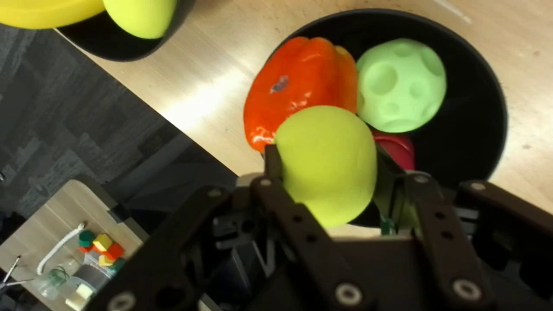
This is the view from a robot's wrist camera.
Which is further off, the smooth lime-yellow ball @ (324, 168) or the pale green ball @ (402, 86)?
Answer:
the pale green ball
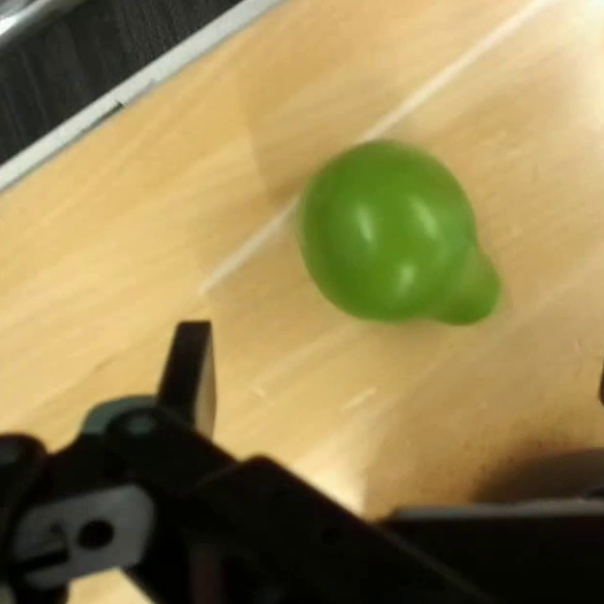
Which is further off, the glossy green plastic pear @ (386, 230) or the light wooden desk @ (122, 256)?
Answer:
the light wooden desk
